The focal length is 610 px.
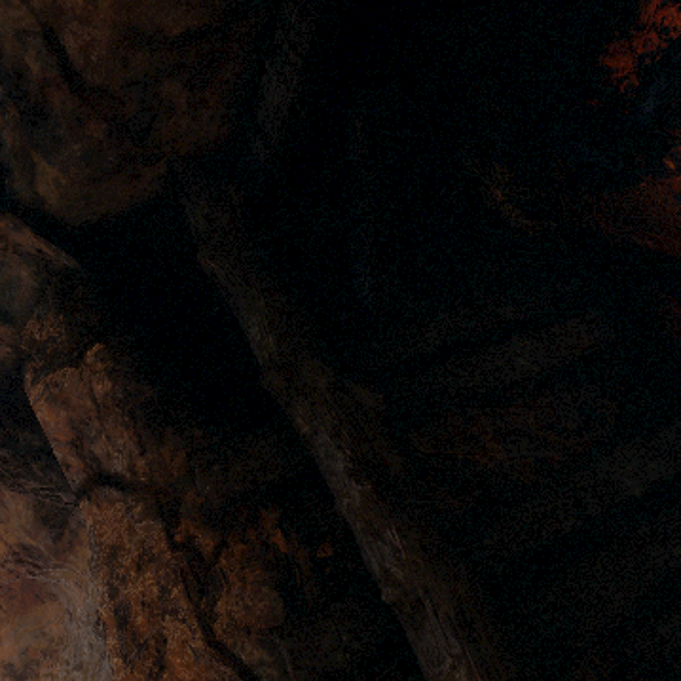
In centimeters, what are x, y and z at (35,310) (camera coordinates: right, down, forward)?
(-194, -19, 359)

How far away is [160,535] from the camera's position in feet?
8.90

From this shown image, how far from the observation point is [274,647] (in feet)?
7.97

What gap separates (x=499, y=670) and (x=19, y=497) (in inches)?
186

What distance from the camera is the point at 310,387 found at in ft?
8.28

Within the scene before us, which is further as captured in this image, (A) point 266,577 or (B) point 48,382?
(B) point 48,382

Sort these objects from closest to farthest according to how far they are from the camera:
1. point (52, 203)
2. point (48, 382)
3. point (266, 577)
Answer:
point (266, 577) → point (52, 203) → point (48, 382)

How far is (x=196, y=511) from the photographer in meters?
2.71

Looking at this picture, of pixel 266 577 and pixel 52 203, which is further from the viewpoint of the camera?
pixel 52 203

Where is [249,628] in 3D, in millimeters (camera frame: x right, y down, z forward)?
(-378, 1110, 2469)

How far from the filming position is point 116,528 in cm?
297

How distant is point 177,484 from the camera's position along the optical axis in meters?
2.80

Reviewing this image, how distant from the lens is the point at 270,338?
2623 mm

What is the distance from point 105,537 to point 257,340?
1344 millimetres

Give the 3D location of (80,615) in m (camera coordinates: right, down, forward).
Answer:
(-2.62, 2.73, 6.02)

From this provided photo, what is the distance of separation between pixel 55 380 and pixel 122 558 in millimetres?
1047

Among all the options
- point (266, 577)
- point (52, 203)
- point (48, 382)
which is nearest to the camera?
point (266, 577)

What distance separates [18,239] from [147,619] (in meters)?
2.17

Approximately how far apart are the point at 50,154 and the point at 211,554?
201 centimetres

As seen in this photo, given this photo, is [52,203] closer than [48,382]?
Yes

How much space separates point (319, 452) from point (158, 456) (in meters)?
0.90

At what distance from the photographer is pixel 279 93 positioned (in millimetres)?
2639

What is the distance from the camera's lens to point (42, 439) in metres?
4.38
